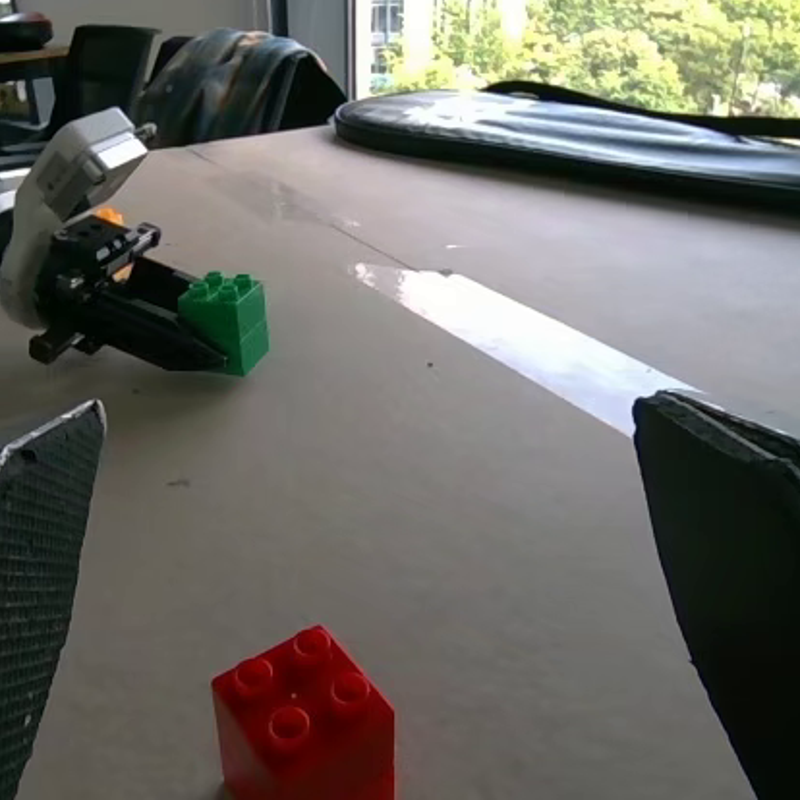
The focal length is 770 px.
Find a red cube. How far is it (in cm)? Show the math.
Position in the image: (306, 723)
Endpoints: (215, 713), (393, 713)
Apparent size = 393 - 215 = 178 px
True size ≈ 4.1 cm
Depth = focal length · true size / apparent size = 770 · 4.1 / 178 = 17.7 cm
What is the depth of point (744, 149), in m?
0.606
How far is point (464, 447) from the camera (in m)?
0.321
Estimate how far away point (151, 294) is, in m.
0.388
